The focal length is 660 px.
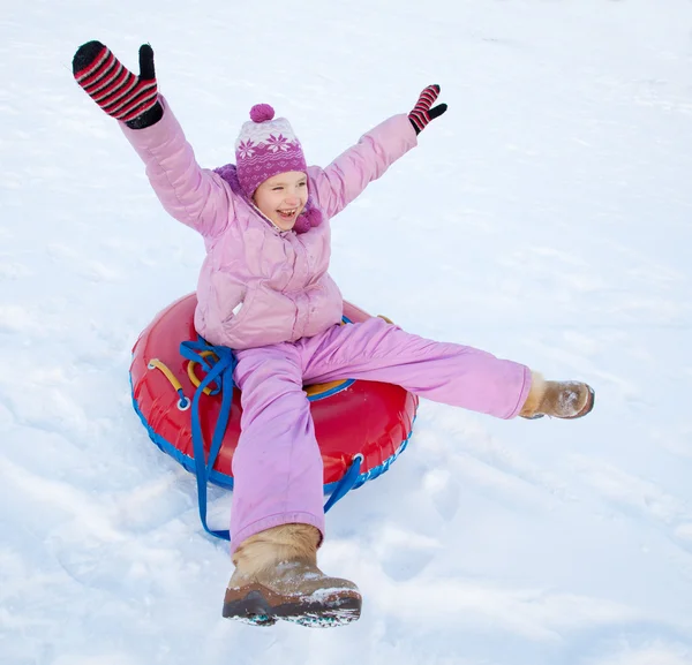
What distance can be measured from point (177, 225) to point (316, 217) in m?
1.62

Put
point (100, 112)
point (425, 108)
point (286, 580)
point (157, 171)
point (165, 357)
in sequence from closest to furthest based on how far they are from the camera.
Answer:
point (286, 580) < point (157, 171) < point (165, 357) < point (425, 108) < point (100, 112)

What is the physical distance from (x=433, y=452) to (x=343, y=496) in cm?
49

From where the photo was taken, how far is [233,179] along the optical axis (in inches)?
84.3

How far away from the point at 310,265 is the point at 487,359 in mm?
653

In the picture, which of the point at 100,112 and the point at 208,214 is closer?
the point at 208,214

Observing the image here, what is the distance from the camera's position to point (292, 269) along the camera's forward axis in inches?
84.0

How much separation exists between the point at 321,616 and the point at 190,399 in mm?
852

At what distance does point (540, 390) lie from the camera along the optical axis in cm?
213

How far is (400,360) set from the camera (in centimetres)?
219

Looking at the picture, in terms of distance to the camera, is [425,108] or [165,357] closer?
[165,357]

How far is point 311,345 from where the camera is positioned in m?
2.23

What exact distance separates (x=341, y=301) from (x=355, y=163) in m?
0.53

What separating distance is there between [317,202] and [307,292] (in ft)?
1.21

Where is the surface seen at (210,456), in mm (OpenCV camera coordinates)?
(-398, 366, 1941)

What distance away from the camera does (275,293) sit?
6.93ft

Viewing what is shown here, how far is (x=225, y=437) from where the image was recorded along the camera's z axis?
1.96m

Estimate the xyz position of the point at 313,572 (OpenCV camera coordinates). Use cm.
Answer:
(-7, 54, 148)

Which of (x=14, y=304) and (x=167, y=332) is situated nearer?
(x=167, y=332)

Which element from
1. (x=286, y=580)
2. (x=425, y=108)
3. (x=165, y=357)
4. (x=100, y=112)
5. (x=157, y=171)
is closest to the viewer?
(x=286, y=580)

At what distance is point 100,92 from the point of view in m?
1.57

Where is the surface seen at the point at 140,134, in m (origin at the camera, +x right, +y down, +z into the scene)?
(-0.53, -0.51, 1.71)

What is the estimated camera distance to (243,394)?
1.97 m
